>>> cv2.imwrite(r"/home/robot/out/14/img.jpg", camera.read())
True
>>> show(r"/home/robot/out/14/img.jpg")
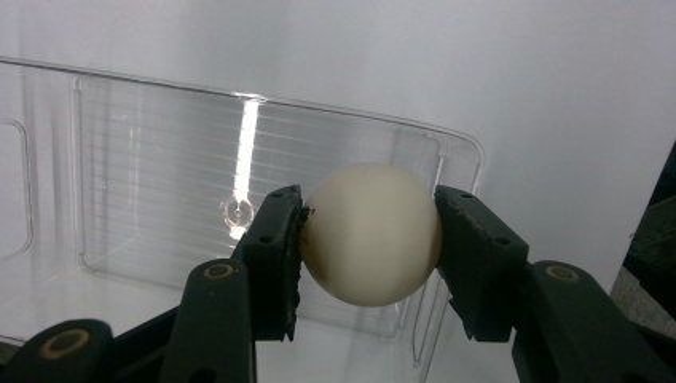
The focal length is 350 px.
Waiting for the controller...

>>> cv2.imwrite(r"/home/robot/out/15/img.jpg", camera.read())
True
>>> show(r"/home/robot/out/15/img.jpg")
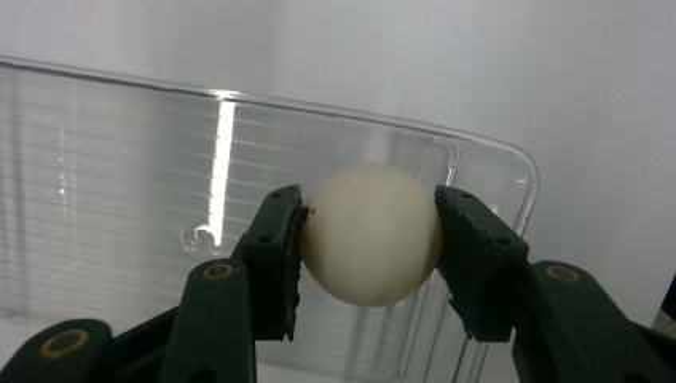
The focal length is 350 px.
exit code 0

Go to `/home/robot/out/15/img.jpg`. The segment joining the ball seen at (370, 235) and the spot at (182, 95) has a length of 0.15 m.
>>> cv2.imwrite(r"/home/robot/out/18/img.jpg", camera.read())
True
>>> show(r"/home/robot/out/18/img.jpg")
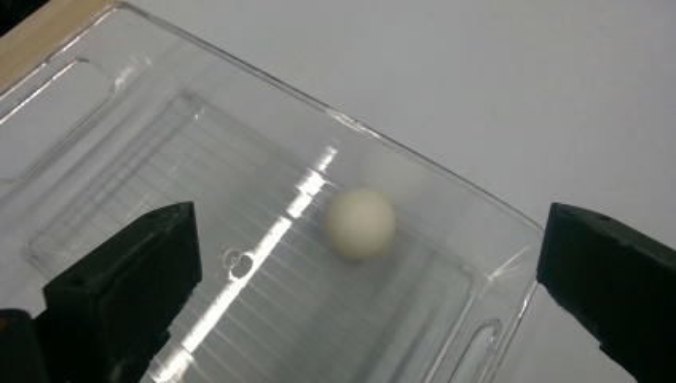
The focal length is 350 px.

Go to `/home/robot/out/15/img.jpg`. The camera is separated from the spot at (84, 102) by 0.18 m.
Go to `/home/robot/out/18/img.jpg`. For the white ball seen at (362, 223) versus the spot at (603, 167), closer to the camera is the white ball seen at (362, 223).
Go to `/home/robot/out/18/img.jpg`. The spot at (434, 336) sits 0.20 m from the camera.
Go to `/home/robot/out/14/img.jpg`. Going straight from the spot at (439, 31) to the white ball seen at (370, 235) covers 0.17 m.
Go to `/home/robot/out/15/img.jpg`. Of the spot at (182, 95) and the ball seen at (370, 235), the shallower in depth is the ball seen at (370, 235).
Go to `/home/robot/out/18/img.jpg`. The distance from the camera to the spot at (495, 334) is 0.19 m.
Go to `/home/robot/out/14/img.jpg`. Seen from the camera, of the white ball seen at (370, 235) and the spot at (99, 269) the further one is the spot at (99, 269).
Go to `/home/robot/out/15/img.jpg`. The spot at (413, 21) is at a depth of 0.16 m.
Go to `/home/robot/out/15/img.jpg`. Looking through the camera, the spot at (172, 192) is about 0.19 m away.
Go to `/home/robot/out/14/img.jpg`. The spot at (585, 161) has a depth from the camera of 0.21 m.
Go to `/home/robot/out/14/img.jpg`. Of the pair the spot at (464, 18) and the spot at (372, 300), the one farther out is the spot at (464, 18).
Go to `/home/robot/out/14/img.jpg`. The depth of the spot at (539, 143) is 0.21 m.
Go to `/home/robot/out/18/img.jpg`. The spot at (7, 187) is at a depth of 0.25 m.
